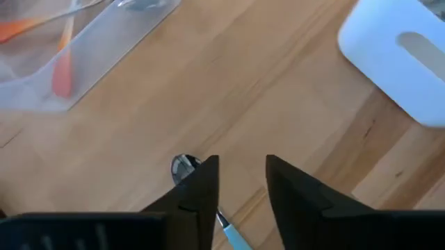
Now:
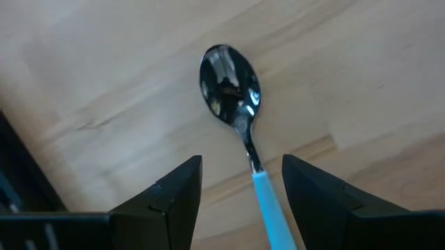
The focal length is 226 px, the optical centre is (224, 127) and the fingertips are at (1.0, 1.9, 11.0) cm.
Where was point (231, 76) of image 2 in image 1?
[191, 169]
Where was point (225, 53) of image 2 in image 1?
[184, 157]
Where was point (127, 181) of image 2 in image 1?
out of view
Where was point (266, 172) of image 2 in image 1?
[232, 225]
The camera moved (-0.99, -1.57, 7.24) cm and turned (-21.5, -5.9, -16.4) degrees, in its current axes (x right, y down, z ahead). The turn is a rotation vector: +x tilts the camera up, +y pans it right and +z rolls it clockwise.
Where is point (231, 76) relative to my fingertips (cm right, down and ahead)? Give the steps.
In image 1: (191, 169)
Lens distortion: small
Corrected for the turn = (191, 169) rotated by (21.5, 5.9, 16.4) degrees = (216, 77)
Parallax in x = 216 - 231 = -15 px
Pixels from centre = 216 - 224 = -8 px
Depth = (focal length × move right - pixels from centre × move ahead) / parallax = (226 × (-0.99) - (-8) × 7.24) / (-15) = (-223.74 - (-57.92)) / (-15) = -165.82 / (-15) = 11.1 cm
Right of the camera = (x - centre x) × depth / focal length = (231 - 224) × 11.1 / 226 = 0.3 cm
Down from the camera = (y - centre y) × depth / focal length = (76 - 127) × 11.1 / 226 = -2.5 cm
From the fingertips = (right, down, depth) - fingertips = (0.3, -2.5, 11.1) - (1.0, 1.9, 11.0) = (-0.7, -4.4, 0.1) cm
Between the fingers? no
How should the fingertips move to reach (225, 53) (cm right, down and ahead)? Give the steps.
In image 1: (184, 157)
Lens distortion: small
Corrected for the turn = (184, 157) rotated by (21.5, 5.9, 16.4) degrees = (212, 63)
Parallax in x = 212 - 225 = -13 px
Pixels from centre = 212 - 224 = -12 px
Depth = (focal length × move right - pixels from centre × move ahead) / parallax = (226 × (-0.99) - (-12) × 7.24) / (-13) = (-223.74 - (-86.88)) / (-13) = -136.86 / (-13) = 10.5 cm
Right of the camera = (x - centre x) × depth / focal length = (225 - 224) × 10.5 / 226 = 0.0 cm
Down from the camera = (y - centre y) × depth / focal length = (53 - 127) × 10.5 / 226 = -3.4 cm
From the fingertips = (right, down, depth) - fingertips = (0.0, -3.4, 10.5) - (1.0, 1.9, 11.0) = (-1.0, -5.3, -0.5) cm
Between the fingers? no
